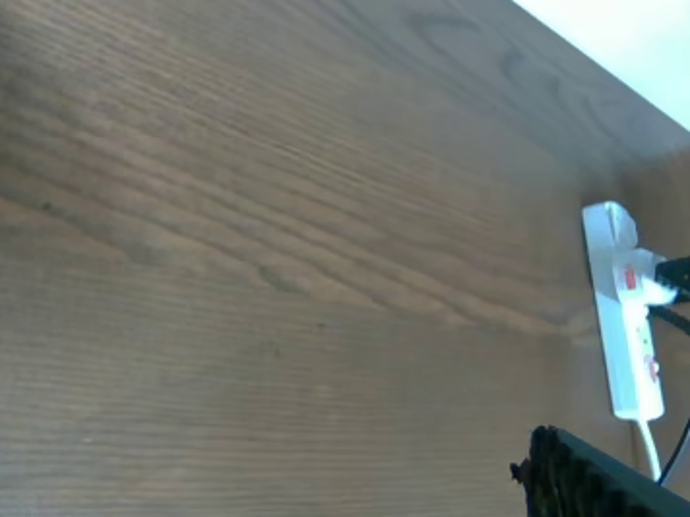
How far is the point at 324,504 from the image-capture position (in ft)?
1.16

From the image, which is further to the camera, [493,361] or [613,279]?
[613,279]

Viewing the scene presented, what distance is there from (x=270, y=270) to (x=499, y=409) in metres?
0.23

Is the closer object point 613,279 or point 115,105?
point 115,105

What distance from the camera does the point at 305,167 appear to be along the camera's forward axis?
1.313ft

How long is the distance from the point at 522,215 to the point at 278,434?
341 mm

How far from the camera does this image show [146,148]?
316 millimetres

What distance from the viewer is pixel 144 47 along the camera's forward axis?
32.8 cm

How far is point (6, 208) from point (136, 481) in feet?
0.45

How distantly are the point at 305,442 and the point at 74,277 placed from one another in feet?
0.52

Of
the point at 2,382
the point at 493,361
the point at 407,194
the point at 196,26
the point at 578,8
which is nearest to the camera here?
the point at 2,382

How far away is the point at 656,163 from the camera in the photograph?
2.902 ft

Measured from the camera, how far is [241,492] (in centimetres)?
31.6

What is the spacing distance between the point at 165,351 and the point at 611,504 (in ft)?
0.83

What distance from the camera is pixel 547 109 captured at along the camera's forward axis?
0.68 m

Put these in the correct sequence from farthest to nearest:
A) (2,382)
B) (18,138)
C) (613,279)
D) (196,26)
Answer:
(613,279) → (196,26) → (18,138) → (2,382)

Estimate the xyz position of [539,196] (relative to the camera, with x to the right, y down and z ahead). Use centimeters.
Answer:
(18.0, -5.9, 62.4)

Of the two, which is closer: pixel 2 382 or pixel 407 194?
pixel 2 382

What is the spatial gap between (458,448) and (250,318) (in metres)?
0.19

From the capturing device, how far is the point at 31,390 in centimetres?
25.1

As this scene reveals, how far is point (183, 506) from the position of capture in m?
0.29

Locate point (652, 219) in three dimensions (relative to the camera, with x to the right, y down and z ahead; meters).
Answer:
(0.368, -0.048, 0.824)

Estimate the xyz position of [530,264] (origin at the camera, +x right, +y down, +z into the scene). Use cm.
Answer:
(15.9, 0.5, 58.1)
